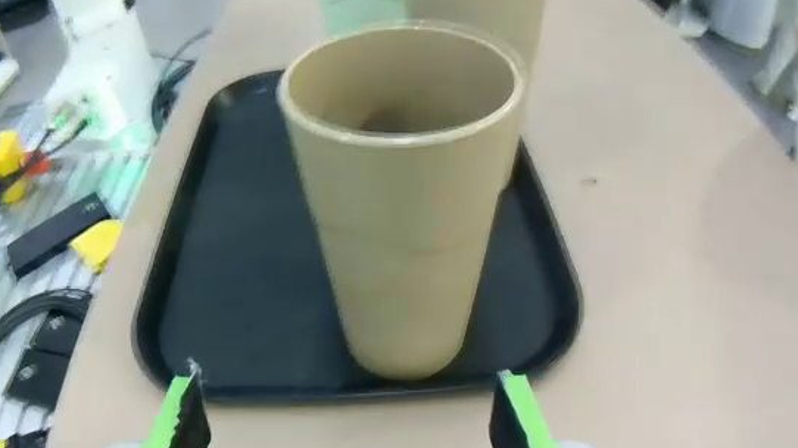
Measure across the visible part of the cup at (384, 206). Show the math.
Actual size: about 7.4 cm
Endpoints: (316, 225), (505, 173)
Size in the image = sqrt((505 - 316)^2 + (225 - 173)^2) = 196 px
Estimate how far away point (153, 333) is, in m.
0.306
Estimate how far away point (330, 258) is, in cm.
22.4
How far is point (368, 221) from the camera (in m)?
0.183
